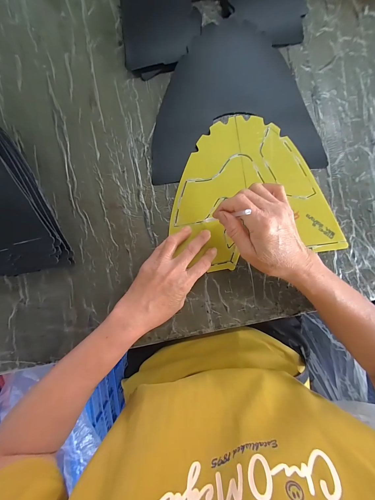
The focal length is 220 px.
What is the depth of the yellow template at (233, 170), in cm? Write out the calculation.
Endpoints: (168, 232), (343, 232)
Physical size ~ 25.8 cm
Apparent size = 343 - 168 = 175 px
Depth = focal length * physical size / apparent size = 220 * 25.8 / 175 = 32.4 cm
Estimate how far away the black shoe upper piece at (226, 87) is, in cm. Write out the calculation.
Endpoints: (151, 158), (327, 158)
Physical size ~ 25.8 cm
Apparent size = 327 - 151 = 176 px
Depth = focal length * physical size / apparent size = 220 * 25.8 / 176 = 32.2 cm
